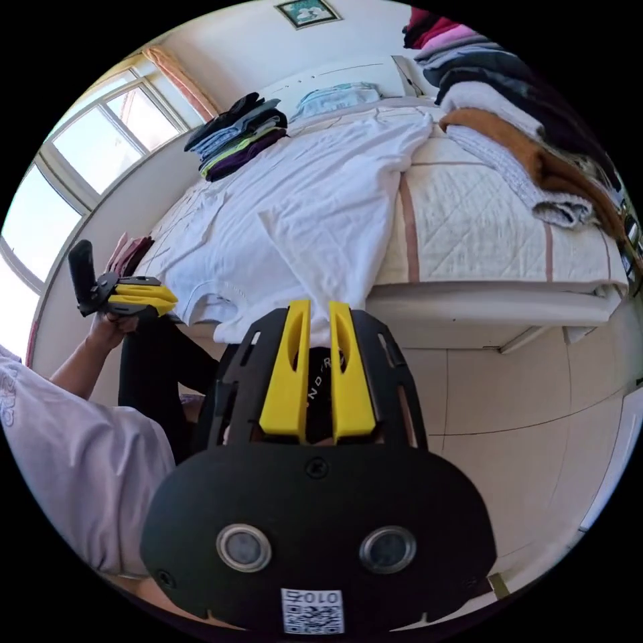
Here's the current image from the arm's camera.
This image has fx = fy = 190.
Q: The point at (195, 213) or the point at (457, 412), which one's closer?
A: point at (195, 213)
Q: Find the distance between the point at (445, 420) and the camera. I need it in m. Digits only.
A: 0.506
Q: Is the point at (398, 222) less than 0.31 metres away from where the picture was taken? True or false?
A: true
